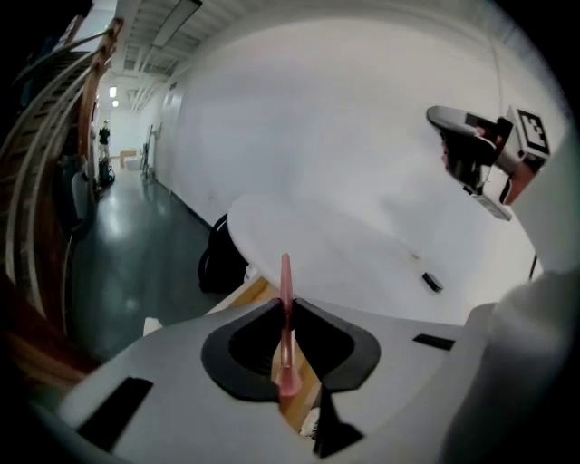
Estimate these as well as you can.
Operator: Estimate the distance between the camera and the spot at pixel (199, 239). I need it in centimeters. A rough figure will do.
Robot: 127
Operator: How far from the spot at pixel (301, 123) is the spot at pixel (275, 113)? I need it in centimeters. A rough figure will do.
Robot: 21
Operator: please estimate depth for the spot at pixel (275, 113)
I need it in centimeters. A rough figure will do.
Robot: 69
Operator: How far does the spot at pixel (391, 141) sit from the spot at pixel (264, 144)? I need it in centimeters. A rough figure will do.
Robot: 72
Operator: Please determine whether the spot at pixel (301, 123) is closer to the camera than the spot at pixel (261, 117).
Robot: yes
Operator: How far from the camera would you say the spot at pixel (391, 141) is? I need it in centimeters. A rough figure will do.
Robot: 47
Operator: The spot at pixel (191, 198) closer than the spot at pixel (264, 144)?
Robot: no
